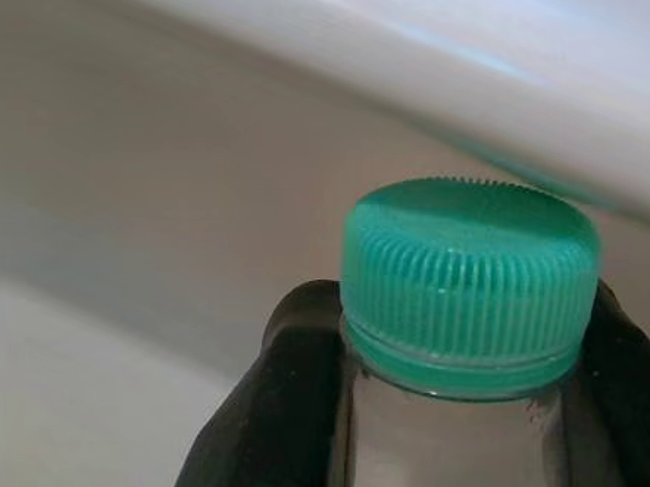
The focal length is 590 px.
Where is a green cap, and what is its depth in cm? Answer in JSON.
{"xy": [469, 278], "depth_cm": 6.0}
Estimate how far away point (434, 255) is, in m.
0.06
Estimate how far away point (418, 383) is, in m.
0.07
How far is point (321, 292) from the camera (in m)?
0.08
